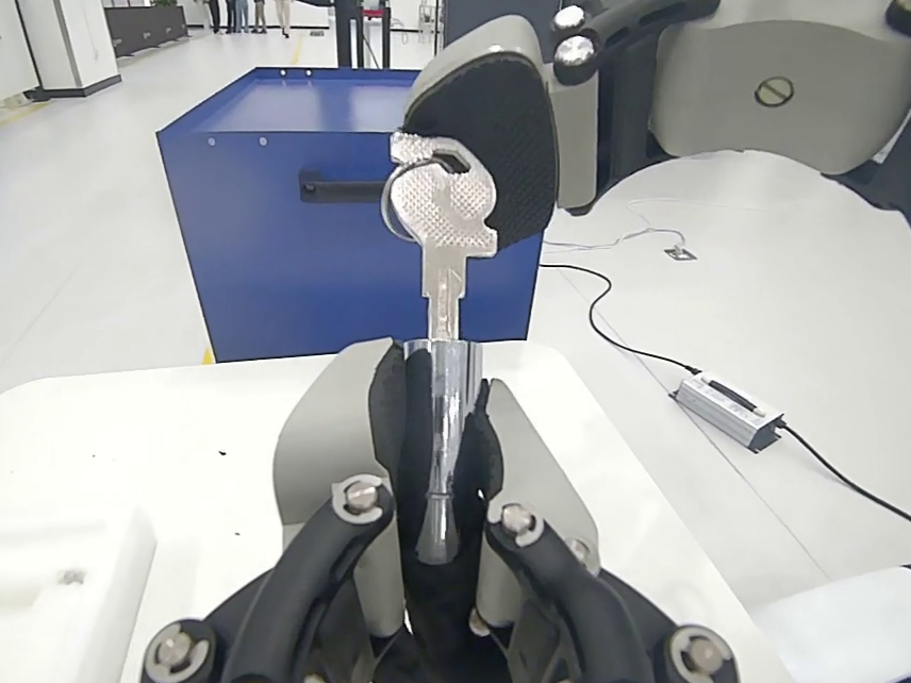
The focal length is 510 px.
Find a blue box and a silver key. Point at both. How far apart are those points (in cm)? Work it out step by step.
Blue box: at (274, 168), depth ≈ 51.2 cm
Silver key: at (444, 206), depth ≈ 12.4 cm
Difference in the image plane ≈ 24.9 cm
Depth difference = 51.2 - 12.4 = 38.8 cm
Total distance = sqrt(difference in the image plane^2 + depth difference^2) = sqrt(24.9^2 + 38.8^2) = 46.1 cm
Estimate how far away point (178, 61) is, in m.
5.57
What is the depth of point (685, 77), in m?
0.12
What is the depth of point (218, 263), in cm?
56.2
